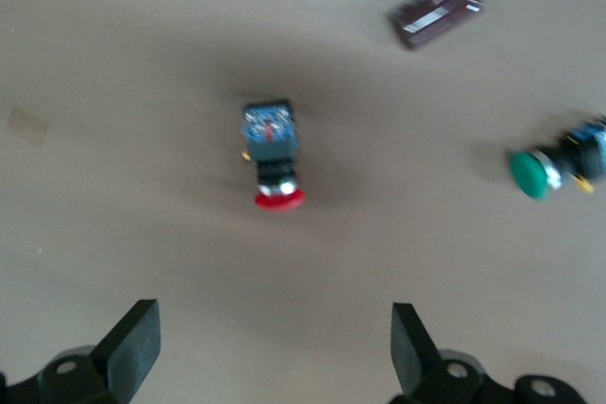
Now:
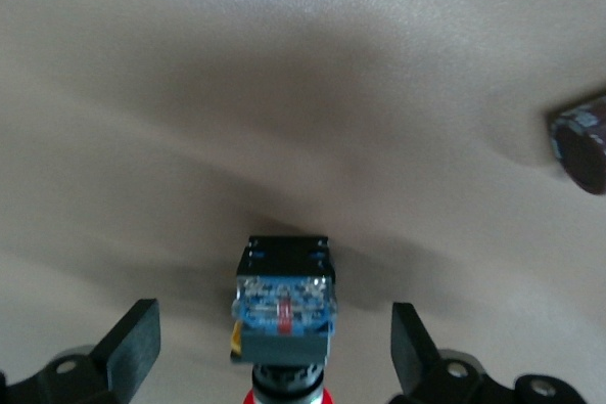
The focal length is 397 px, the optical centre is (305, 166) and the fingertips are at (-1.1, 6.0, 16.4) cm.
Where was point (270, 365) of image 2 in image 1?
[264, 162]
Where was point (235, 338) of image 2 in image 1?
[246, 151]
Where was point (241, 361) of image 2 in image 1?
[250, 161]
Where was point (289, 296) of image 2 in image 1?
[269, 119]
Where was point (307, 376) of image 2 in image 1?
[282, 166]
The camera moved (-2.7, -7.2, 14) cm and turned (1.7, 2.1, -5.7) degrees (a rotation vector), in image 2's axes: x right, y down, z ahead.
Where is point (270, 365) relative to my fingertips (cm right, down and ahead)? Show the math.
In image 1: (264, 162)
Lens distortion: small
Without the rotation = (264, 162) rotated by (-1.7, -2.1, 5.7) degrees = (249, 169)
Parallax in y = 169 − 365 = -196 px
Pixels from centre = 169 − 166 = 3 px
Depth = (focal length × move down − pixels from centre × move ahead) ÷ parallax = (397 × (-7.2) − 3 × 14) ÷ (-196) = (-2858.4 − 42) ÷ (-196) = -2900.4 ÷ (-196) = 14.8 cm
Right of the camera = (x − centre x) × depth ÷ focal length = (270 − 305) × 14.8 ÷ 397 = -1.3 cm
Down from the camera = (y − centre y) × depth ÷ focal length = (365 − 166) × 14.8 ÷ 397 = 7.4 cm
Offset = (right, down, depth) − fingertips = (-1.3, 7.4, 14.8) − (-1.1, 6.0, 16.4) = (-0.2, 1.4, -1.6) cm
If I closed now, would that point be between the fingertips? maybe
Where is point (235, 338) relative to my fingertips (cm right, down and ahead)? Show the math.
In image 1: (246, 151)
Lens distortion: small
Without the rotation = (246, 151) rotated by (-1.7, -2.1, 5.7) degrees = (232, 156)
Parallax in y = 156 − 338 = -182 px
Pixels from centre = 156 − 166 = -10 px
Depth = (focal length × move down − pixels from centre × move ahead) ÷ parallax = (397 × (-7.2) − (-10) × 14) ÷ (-182) = (-2858.4 − (-140)) ÷ (-182) = -2718.4 ÷ (-182) = 14.9 cm
Right of the camera = (x − centre x) × depth ÷ focal length = (235 − 305) × 14.9 ÷ 397 = -2.6 cm
Down from the camera = (y − centre y) × depth ÷ focal length = (338 − 166) × 14.9 ÷ 397 = 6.5 cm
Offset = (right, down, depth) − fingertips = (-2.6, 6.5, 14.9) − (-1.1, 6.0, 16.4) = (-1.5, 0.5, -1.5) cm
If I closed now, would that point be between the fingertips? yes
